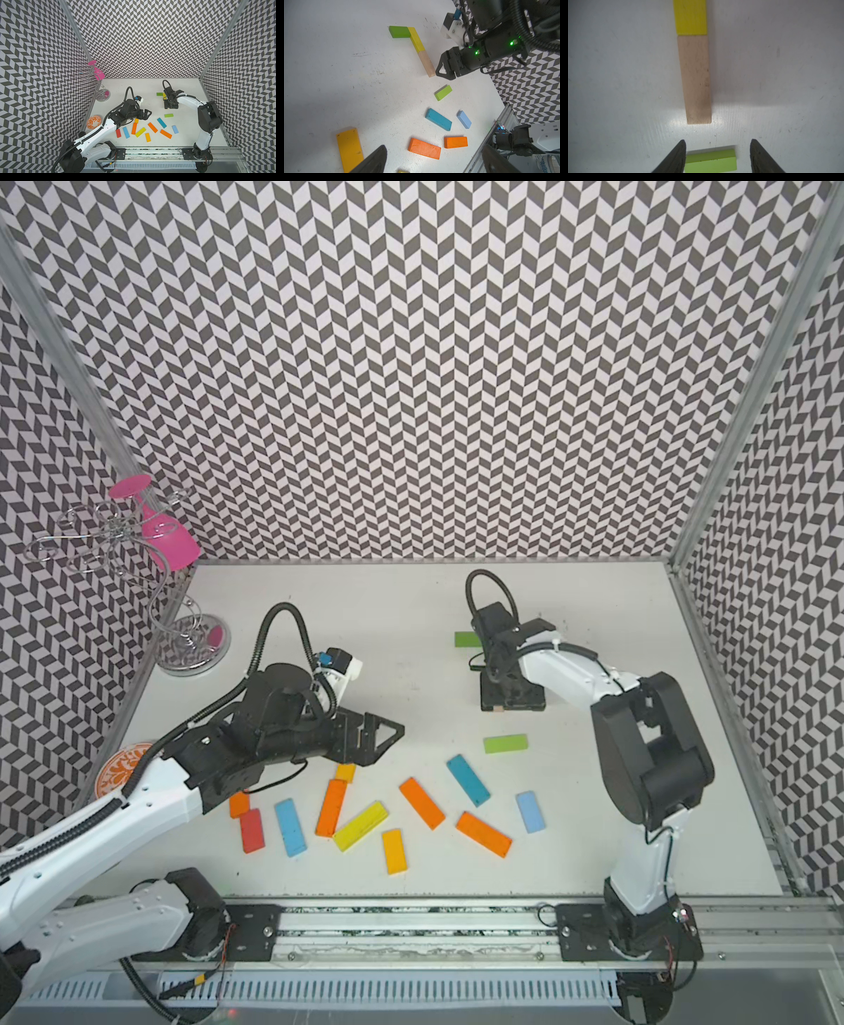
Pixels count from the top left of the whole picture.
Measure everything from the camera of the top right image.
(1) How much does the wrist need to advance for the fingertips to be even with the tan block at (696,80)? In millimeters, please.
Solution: 32 mm.
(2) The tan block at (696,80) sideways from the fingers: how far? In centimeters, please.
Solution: Maybe 1.8 cm left.
